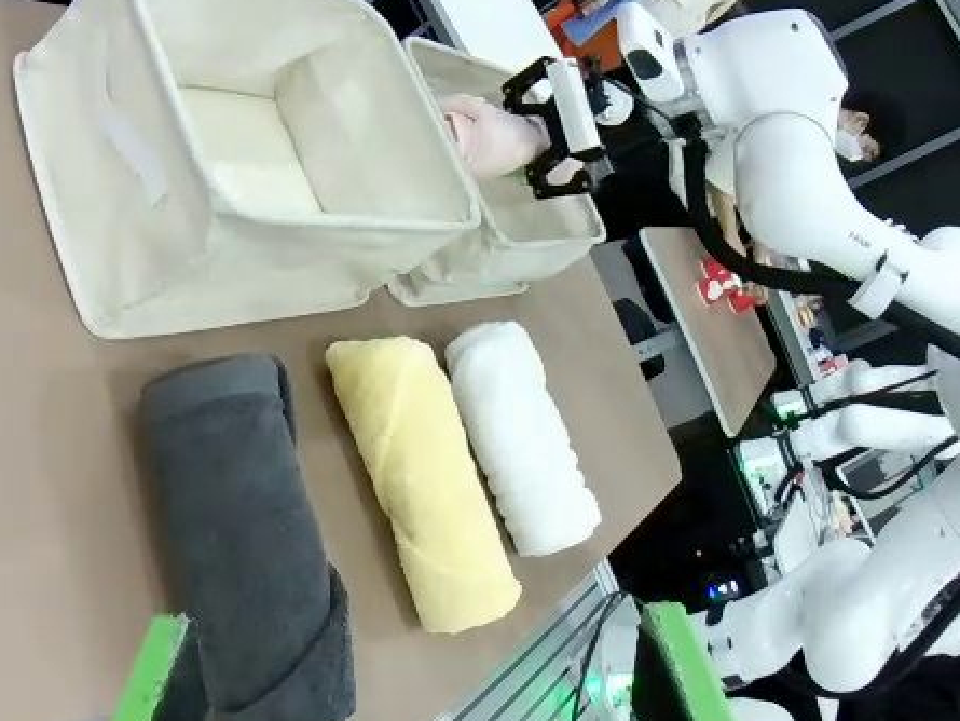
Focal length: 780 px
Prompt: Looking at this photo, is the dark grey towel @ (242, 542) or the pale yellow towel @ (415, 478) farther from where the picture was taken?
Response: the pale yellow towel

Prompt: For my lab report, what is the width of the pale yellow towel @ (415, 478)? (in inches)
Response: about 2.9 inches

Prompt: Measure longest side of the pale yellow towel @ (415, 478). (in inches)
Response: about 8.4 inches

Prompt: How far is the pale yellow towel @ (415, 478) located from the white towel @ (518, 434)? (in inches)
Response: about 6.1 inches

